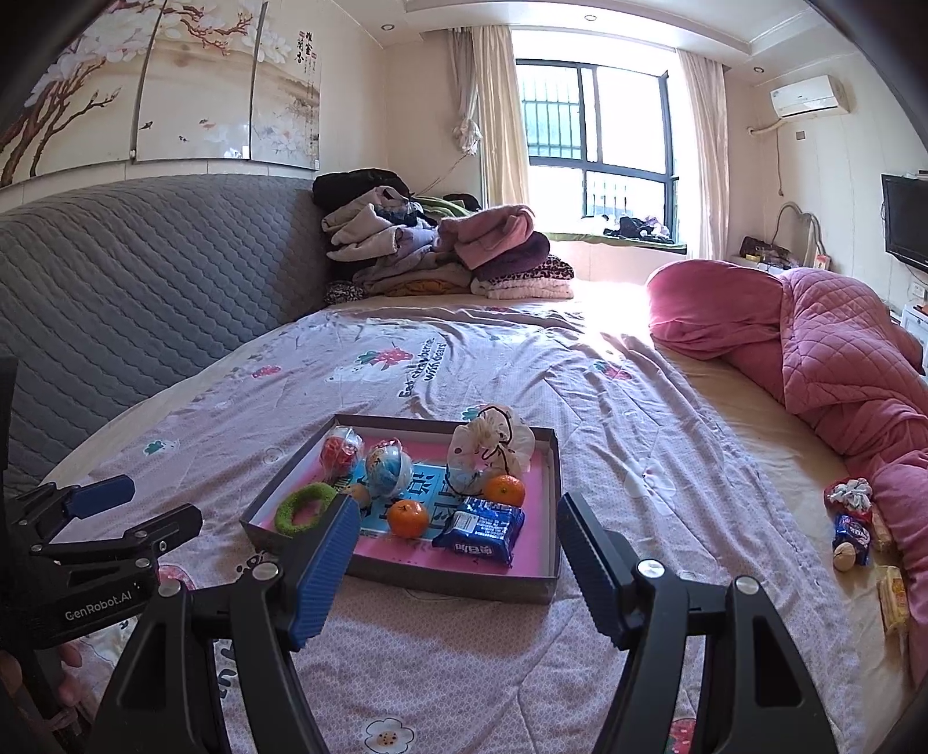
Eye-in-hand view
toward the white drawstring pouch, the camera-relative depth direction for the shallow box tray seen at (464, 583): farther
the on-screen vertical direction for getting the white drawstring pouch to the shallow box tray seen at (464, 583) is down
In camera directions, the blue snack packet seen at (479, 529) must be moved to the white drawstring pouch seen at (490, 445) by 2 centimetres to the right, 6 centimetres up and 9 centimetres forward.
